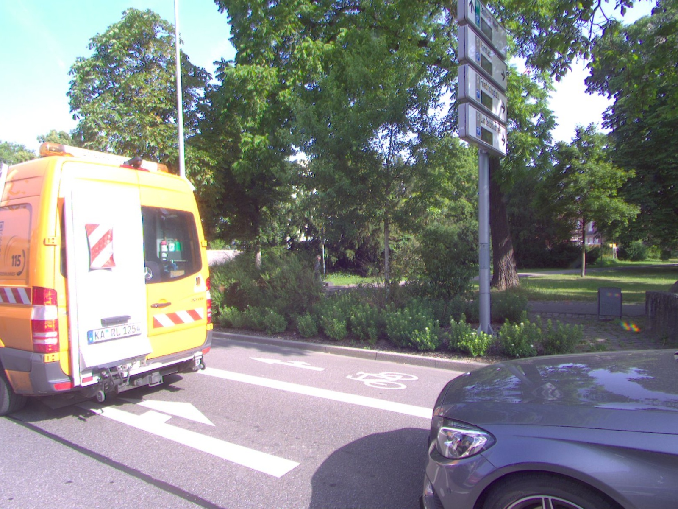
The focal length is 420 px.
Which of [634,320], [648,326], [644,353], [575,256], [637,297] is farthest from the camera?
[575,256]

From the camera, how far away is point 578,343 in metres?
5.85

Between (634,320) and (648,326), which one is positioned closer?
(648,326)

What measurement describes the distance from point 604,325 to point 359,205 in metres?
5.60

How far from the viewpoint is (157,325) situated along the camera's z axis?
4.59m

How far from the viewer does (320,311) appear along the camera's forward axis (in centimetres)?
869

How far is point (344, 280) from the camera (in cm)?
2500

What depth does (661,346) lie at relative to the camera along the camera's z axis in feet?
21.1

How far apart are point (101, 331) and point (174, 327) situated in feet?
3.56

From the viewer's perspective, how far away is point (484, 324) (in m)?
7.47

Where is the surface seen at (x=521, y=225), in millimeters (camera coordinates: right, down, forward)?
(17670, -2686, 39780)

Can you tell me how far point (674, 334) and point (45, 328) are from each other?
28.1 ft

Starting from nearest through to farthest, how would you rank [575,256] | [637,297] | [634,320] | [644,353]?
[644,353] < [634,320] < [637,297] < [575,256]

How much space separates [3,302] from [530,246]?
127 feet

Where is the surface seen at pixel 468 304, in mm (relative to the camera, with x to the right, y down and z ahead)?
(2772, 1033, 8830)

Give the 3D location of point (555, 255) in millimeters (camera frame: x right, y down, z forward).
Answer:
(19759, 72, 37412)

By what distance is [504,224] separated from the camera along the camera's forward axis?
1538 cm

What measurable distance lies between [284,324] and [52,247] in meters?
5.11

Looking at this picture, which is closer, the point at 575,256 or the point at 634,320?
the point at 634,320

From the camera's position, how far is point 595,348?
6.33 metres

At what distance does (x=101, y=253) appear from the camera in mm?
4068

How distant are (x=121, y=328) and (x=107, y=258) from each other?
27.3 inches

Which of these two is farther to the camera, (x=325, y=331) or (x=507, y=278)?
(x=507, y=278)
